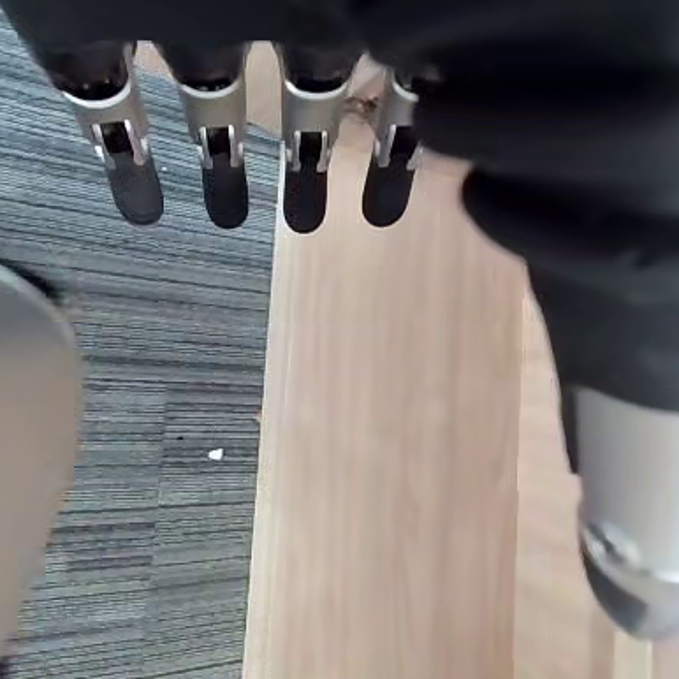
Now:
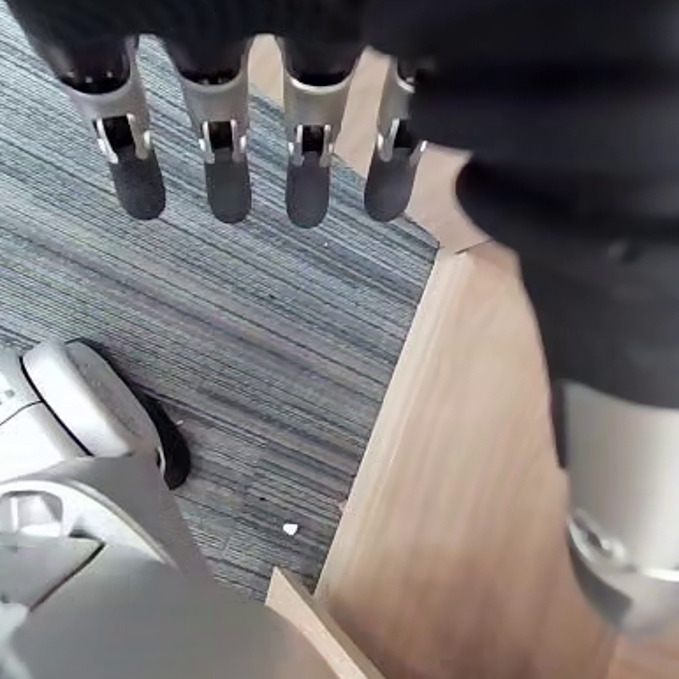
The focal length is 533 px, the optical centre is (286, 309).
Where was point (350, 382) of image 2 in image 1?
[232, 301]
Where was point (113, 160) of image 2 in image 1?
on the gripper
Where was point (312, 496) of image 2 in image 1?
[227, 418]
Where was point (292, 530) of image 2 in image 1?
[218, 454]
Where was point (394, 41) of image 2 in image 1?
on the gripper
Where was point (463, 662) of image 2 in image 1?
[398, 509]
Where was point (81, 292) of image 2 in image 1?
out of view
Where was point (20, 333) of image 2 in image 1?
out of view
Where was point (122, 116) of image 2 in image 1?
on the gripper
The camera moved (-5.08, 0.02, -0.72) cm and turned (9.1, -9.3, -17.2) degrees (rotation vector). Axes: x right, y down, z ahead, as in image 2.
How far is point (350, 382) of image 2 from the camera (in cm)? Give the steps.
Match in image 1: (232, 301)
Lens distortion: small
Corrected for the turn = (232, 301) rotated by (-9.1, 9.3, 17.2) degrees = (310, 382)
Disparity in x = 310 - 350 = -40 px
Pixels from centre = 310 - 286 = 24 px
Depth = (focal length * move right - pixels from centre * move ahead) / disparity = (533 * (-5.08) - 24 * (-0.72)) / (-40) = (-2707.64 - (-17.28)) / (-40) = -2690.36 / (-40) = 67.3 cm
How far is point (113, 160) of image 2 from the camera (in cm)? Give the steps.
Match in image 1: it moves with the camera, so can't triangulate
Estimated depth: about 15.8 cm
